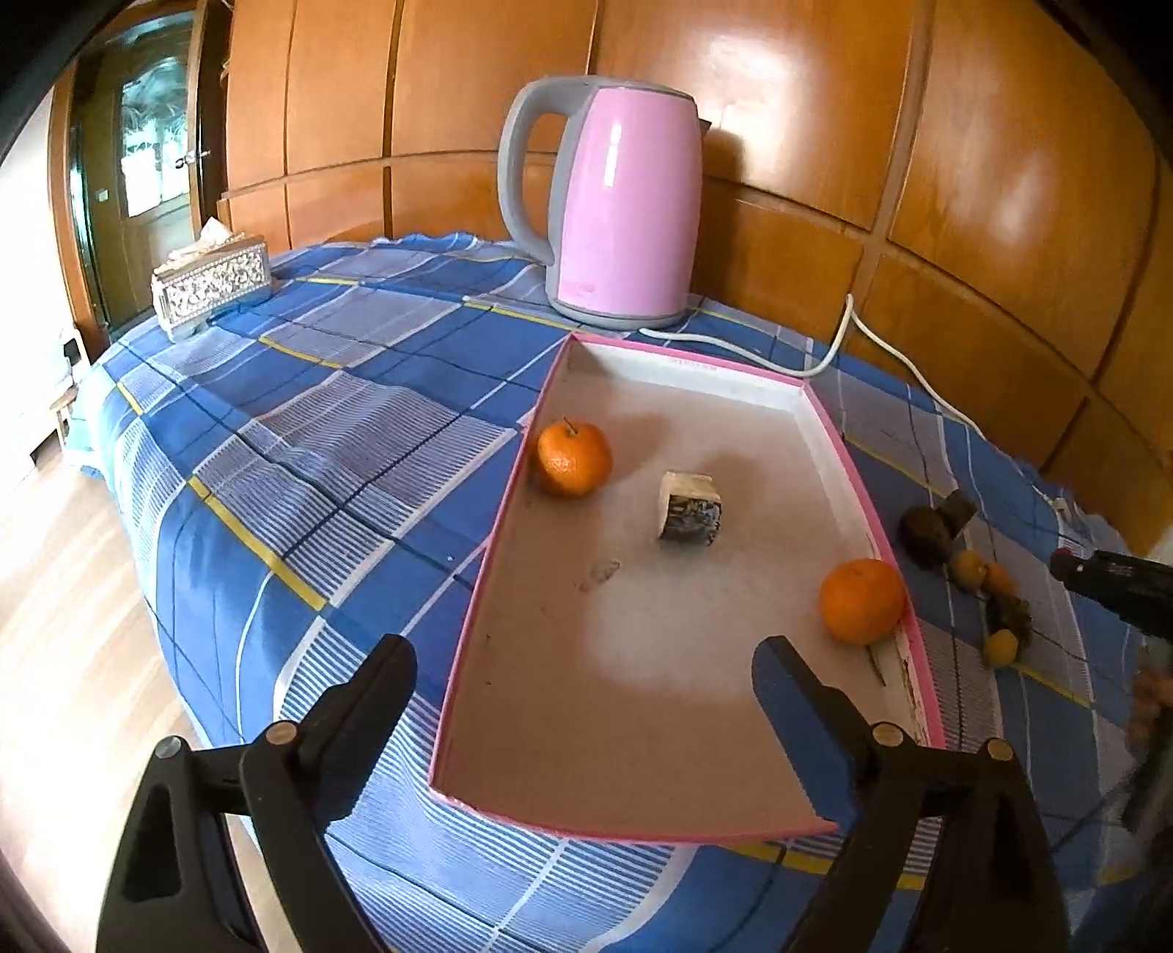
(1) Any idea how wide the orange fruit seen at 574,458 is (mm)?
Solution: Around 34 mm.
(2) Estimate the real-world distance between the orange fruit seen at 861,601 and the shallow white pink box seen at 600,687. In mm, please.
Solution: Around 115 mm.
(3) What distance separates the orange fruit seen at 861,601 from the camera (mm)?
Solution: Around 161 mm.
